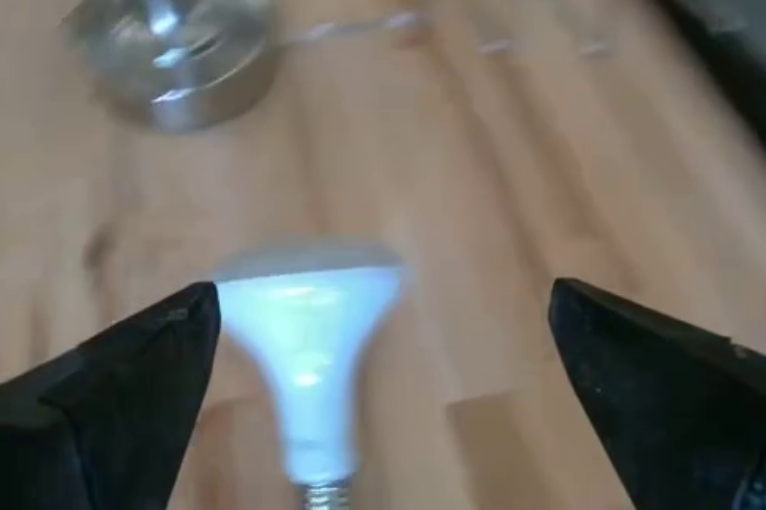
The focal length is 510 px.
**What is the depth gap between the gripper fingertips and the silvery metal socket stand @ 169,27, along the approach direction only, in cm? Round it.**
22 centimeters

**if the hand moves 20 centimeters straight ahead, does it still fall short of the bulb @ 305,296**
no

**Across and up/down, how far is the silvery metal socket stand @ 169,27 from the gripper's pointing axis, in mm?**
left: 109 millimeters, up: 59 millimeters

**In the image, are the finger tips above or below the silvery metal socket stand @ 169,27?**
below

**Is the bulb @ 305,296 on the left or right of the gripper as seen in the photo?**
left

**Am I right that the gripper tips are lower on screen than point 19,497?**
no

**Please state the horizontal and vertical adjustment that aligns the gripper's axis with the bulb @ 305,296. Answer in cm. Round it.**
left: 2 centimeters, down: 5 centimeters

